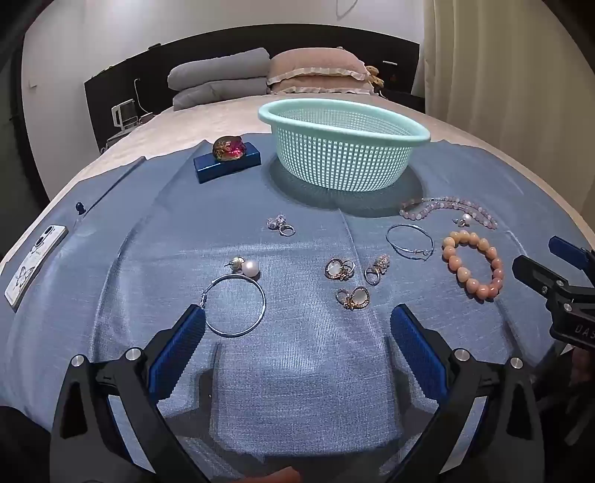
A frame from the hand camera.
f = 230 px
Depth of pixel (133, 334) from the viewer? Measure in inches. about 4.7 in
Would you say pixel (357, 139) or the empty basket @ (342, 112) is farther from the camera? the empty basket @ (342, 112)
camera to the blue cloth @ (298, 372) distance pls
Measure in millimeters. about 114 mm
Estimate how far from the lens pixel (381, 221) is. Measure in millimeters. about 205 mm
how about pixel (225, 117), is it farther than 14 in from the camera yes
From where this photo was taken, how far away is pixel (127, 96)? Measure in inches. about 46.8 in
